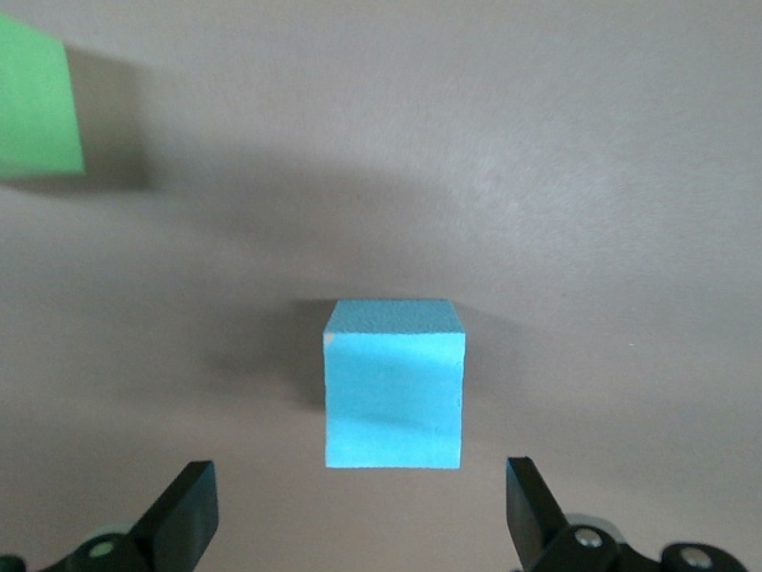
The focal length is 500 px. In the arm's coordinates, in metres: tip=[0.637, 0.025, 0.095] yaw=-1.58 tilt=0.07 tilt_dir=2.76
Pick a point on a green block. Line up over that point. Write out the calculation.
Green block: at (31, 124)
Going straight down, the gripper lands at: (371, 410)
Gap right in the picture ~ -0.147 m
Gap up in the picture ~ 0.121 m
Picture right, in the arm's axes = (cos(yaw), sin(yaw)) = (cos(-1.58), sin(-1.58)) = (-0.009, -1.000)
Picture up, in the arm's axes = (-sin(yaw), cos(yaw)) = (1.000, -0.009)
Move = gap right * picture right + gap up * picture up = -0.147 * (-0.009, -1.000) + 0.121 * (1.000, -0.009) = (0.122, 0.146) m
Target = tip + move = (0.637, 0.025) + (0.122, 0.146) = (0.759, 0.171) m
Distance to move = sqrt(0.122**2 + 0.146**2) = 0.190 m
Already lined up (within 0.02 m)? 0.190 >= 0.02, so no
